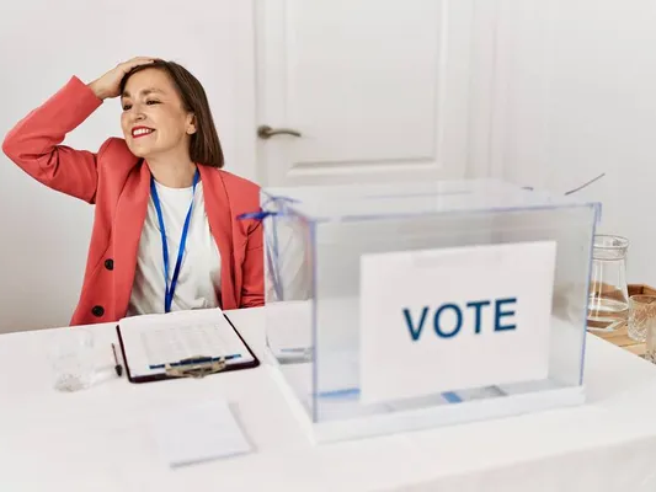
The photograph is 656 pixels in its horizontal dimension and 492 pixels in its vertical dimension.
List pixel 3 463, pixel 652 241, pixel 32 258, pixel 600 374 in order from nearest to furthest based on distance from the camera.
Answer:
pixel 3 463
pixel 600 374
pixel 32 258
pixel 652 241

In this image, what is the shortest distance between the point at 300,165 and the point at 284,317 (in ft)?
5.92

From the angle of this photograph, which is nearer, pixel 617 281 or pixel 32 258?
pixel 617 281

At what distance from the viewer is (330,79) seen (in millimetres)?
2705

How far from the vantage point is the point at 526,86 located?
2965 mm

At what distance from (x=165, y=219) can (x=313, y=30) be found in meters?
1.31

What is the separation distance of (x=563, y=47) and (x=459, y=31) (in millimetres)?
427

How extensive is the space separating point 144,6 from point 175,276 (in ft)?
3.80

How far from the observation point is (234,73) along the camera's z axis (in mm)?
2478

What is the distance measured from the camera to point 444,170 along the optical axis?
2956 millimetres

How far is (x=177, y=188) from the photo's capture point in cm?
161

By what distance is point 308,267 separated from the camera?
82cm

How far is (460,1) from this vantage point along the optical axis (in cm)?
286

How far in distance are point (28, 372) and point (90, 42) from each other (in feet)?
5.02

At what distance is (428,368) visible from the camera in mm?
864

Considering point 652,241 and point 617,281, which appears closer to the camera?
point 617,281

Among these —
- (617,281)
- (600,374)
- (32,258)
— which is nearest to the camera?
(600,374)

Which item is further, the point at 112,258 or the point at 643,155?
the point at 643,155

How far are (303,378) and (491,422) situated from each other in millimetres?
237

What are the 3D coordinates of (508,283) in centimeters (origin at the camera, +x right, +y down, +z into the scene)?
(22, 5, 88)

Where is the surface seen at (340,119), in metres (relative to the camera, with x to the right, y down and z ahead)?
(0.05, -0.48, 2.75)

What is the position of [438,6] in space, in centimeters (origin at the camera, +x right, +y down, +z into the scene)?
(43, -93, 284)

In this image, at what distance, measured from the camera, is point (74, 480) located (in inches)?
29.8
